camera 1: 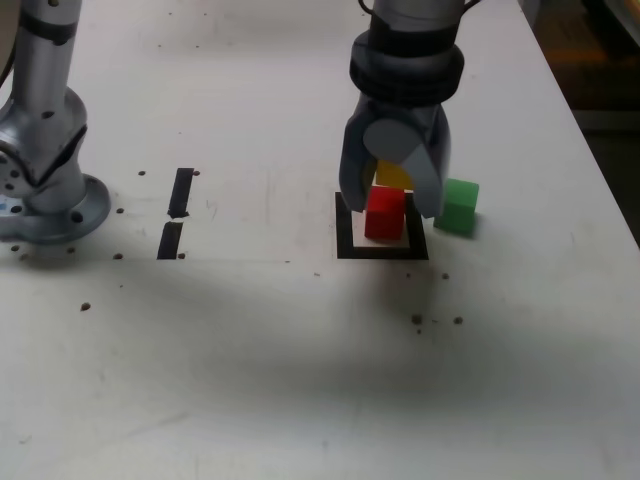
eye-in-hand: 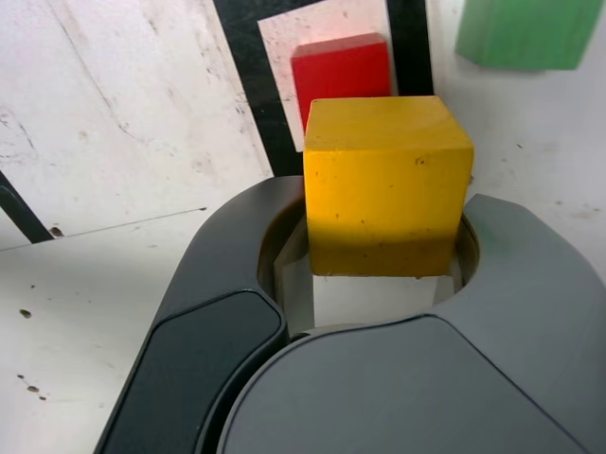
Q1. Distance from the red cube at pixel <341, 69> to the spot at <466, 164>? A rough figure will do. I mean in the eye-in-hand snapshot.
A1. 92 mm.

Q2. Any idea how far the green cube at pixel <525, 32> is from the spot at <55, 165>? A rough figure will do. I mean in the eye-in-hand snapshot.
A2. 264 mm.

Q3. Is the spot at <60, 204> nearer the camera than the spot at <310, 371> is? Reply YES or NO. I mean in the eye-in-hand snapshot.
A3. NO.

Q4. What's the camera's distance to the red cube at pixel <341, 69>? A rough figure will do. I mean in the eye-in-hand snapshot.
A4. 155 mm.

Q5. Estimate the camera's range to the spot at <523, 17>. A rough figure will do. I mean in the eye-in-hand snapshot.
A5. 141 mm.

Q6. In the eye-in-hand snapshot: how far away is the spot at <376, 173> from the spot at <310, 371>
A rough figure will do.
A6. 47 mm.

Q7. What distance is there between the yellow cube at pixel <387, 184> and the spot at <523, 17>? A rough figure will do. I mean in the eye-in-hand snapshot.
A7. 110 mm.

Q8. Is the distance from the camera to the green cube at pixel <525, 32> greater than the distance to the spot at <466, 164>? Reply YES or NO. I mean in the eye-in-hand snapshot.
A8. YES.

